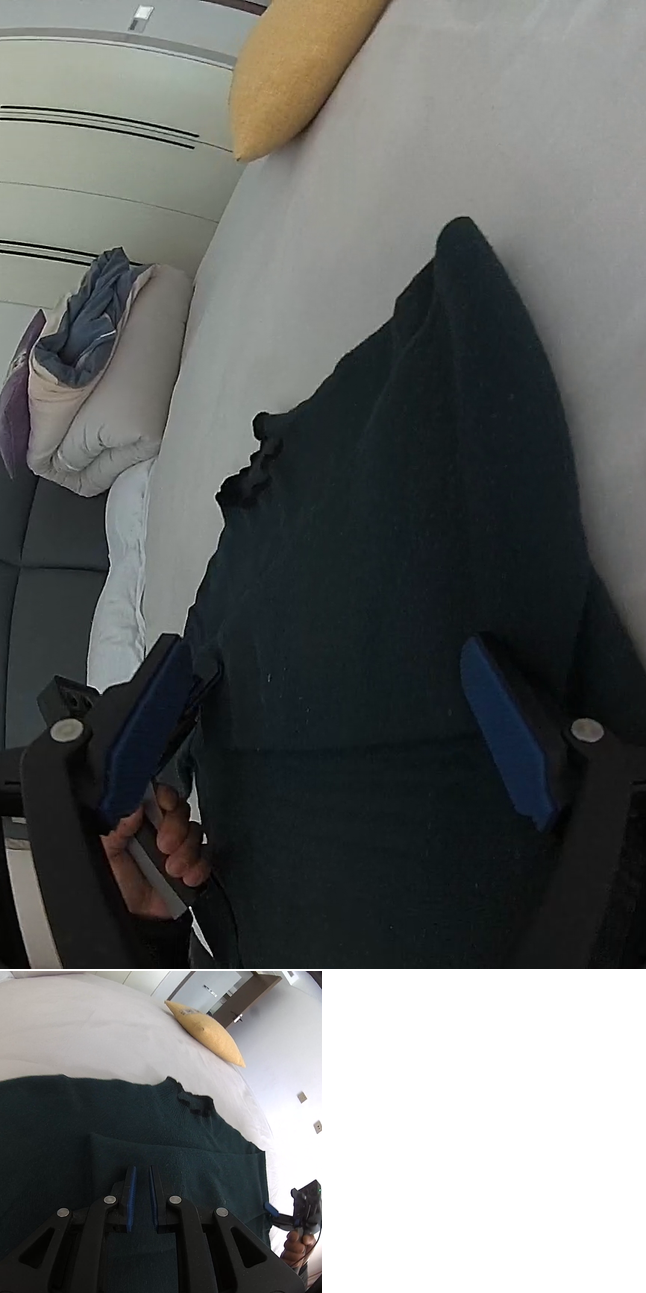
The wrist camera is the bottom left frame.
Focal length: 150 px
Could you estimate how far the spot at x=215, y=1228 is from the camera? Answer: 0.065 meters.
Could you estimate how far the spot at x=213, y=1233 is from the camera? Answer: 0.065 meters.
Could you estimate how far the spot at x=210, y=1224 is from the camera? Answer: 0.070 meters.
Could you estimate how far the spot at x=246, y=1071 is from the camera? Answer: 1.551 meters.
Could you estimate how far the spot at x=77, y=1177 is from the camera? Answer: 0.115 meters.
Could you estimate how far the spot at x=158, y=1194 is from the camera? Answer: 0.091 meters.
